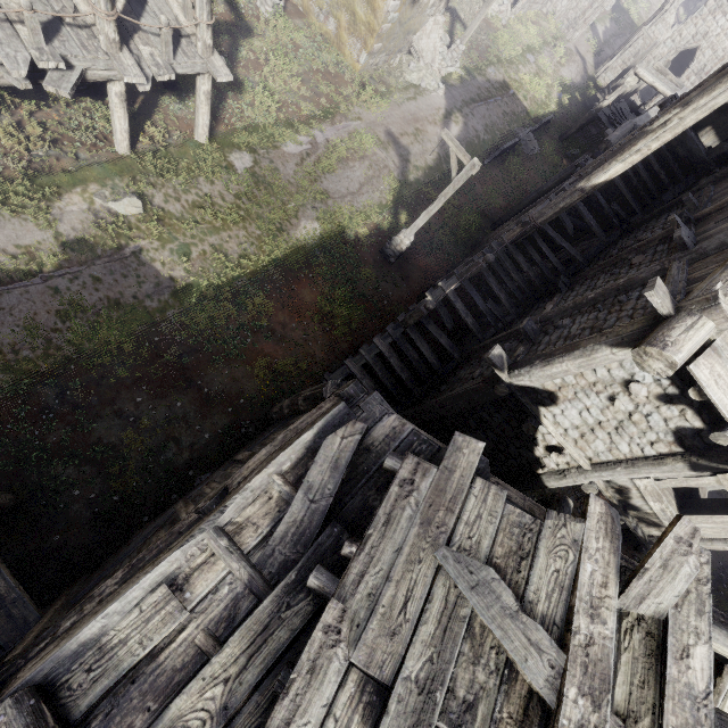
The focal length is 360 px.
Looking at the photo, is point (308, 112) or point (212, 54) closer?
point (212, 54)

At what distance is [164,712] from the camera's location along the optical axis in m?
3.08

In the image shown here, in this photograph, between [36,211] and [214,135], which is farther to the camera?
[214,135]

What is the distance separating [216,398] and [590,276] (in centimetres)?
1069

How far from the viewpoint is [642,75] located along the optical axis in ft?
67.6

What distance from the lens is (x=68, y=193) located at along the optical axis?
31.6 ft

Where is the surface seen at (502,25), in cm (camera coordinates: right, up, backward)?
(979, 2398, -2580)

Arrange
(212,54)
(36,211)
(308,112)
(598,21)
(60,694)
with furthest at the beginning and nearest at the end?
(598,21) > (308,112) > (212,54) > (36,211) > (60,694)

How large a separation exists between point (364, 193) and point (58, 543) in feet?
47.4

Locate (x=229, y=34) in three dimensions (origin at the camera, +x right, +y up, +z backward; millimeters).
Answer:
(-5511, 13464, -14883)

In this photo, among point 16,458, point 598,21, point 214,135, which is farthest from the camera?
point 598,21

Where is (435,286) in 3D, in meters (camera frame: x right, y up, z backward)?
(2.70, 2.96, -13.81)

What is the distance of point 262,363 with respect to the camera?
10602 millimetres

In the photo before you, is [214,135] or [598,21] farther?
[598,21]

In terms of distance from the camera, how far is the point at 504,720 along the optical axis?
9.64 feet

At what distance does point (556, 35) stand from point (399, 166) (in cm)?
2560

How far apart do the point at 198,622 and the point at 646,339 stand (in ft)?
21.8

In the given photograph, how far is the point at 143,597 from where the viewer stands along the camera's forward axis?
361cm

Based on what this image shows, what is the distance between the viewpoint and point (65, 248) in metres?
9.10

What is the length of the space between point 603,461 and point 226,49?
1925 centimetres

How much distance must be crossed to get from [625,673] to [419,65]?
24.6 metres

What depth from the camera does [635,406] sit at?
6543 millimetres

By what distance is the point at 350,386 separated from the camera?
580cm
